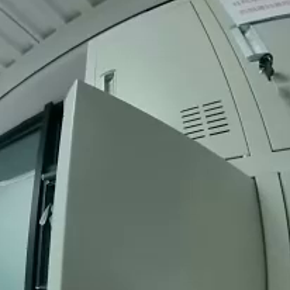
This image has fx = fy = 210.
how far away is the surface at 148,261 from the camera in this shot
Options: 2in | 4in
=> 4in
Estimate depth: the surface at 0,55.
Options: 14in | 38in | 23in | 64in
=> 64in
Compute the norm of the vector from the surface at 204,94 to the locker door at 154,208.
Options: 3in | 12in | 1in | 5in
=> 12in
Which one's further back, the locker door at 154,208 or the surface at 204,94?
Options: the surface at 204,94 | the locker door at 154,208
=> the surface at 204,94
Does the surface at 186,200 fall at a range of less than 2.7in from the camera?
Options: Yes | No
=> No
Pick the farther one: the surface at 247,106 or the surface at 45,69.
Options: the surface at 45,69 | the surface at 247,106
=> the surface at 45,69
